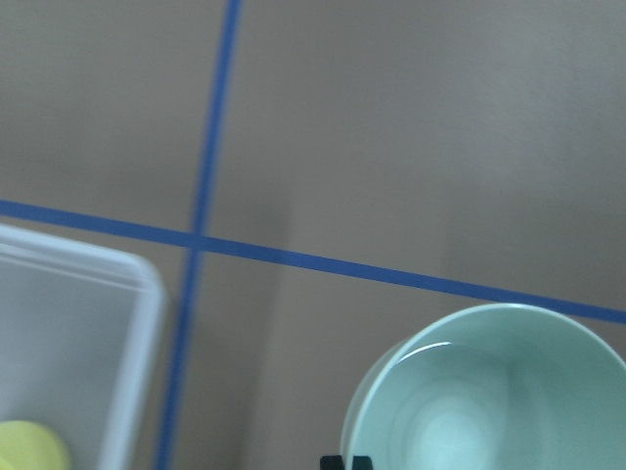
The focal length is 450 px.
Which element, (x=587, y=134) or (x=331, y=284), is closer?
(x=331, y=284)

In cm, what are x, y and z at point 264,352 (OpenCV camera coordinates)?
(-3.6, 8.5, 33.4)

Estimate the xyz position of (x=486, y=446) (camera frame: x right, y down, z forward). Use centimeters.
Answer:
(8.3, 10.0, 21.7)

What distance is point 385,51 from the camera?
38.7cm

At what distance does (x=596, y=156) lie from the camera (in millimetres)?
399

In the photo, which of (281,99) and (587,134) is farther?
(587,134)

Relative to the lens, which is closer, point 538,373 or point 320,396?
point 538,373

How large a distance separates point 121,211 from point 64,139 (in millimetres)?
70

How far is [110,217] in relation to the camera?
0.33 m

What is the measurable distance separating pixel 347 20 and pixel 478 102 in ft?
0.43

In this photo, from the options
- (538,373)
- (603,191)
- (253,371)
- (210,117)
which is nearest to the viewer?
(538,373)

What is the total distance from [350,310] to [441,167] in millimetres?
141

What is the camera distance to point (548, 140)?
1.295 feet

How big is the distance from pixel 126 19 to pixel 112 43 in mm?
24

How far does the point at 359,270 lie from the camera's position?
1.160ft

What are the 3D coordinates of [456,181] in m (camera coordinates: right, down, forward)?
(0.118, -0.046, 0.377)

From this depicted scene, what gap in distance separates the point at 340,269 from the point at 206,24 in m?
0.23

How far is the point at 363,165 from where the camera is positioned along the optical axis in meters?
0.37

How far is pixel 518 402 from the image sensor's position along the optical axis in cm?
21.5

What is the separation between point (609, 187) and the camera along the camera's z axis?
1.298 ft

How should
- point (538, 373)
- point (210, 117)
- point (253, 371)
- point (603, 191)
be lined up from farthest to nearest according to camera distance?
point (603, 191), point (210, 117), point (253, 371), point (538, 373)

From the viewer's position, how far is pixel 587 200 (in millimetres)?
391

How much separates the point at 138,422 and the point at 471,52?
1.308 feet
